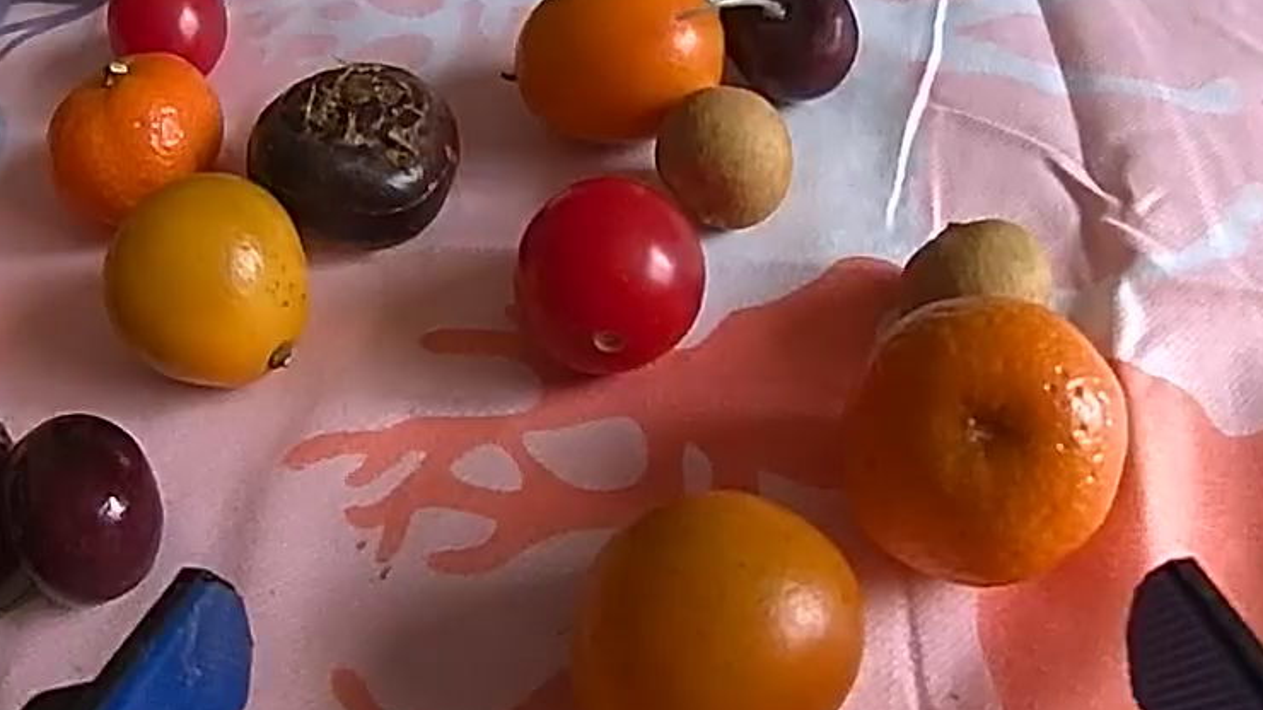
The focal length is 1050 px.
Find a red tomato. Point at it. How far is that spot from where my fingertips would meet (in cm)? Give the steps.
Where the fingertips would meet: pixel (704, 565), depth: about 12.9 cm
Red tomato: pixel (610, 258), depth: about 16.1 cm
Ahead = object depth - fingertip depth = 16.1 - 12.9 = 3.2 cm
Right of the fingertips: about -1.4 cm
Down from the fingertips: about -3.9 cm
Total distance = sqrt(ahead^2 + right^2 + down^2) = sqrt(3.2^2 + (-1.4)^2 + (-3.9)^2) = 5.2 cm
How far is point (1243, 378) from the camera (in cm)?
17.2
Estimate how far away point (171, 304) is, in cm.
15.5
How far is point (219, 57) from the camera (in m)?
0.226
